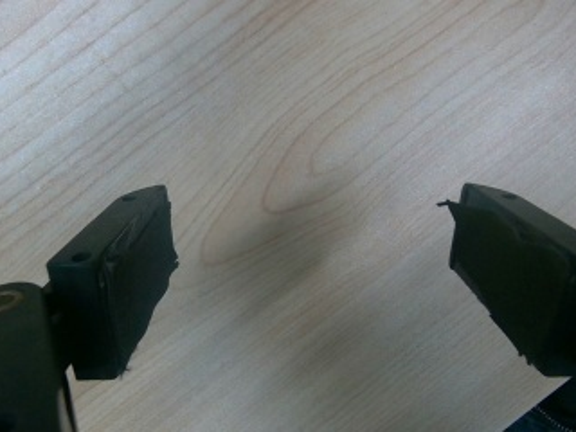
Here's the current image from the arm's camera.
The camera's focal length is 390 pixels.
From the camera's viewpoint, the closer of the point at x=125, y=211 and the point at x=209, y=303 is the point at x=125, y=211.
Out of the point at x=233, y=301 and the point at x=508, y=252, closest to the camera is the point at x=508, y=252.
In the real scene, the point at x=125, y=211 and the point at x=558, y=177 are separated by 15 cm, point to point.
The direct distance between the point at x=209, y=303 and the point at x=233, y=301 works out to 1 cm.
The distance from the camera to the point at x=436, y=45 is 14 cm.
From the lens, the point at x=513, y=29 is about 14 cm away.
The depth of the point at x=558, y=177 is 15 cm.
